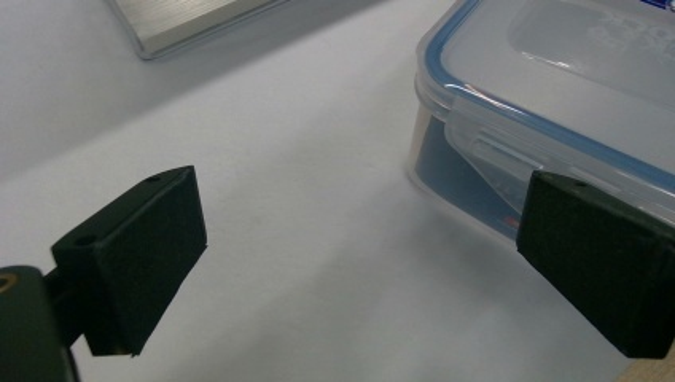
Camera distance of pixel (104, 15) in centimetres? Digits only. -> 24.3
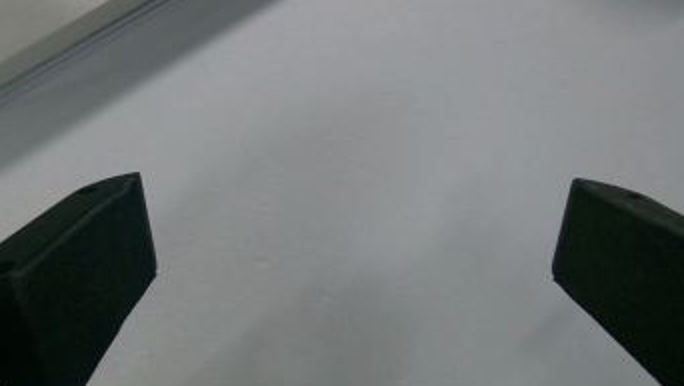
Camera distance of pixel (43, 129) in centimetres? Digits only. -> 17.9
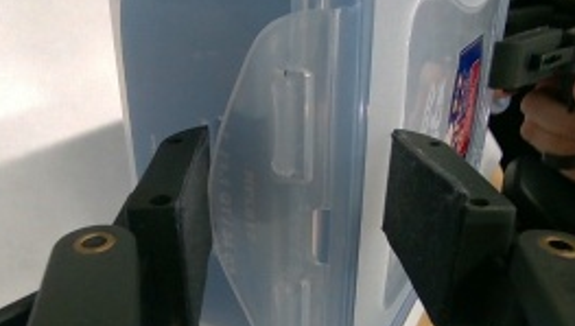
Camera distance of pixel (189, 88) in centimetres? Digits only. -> 13.1
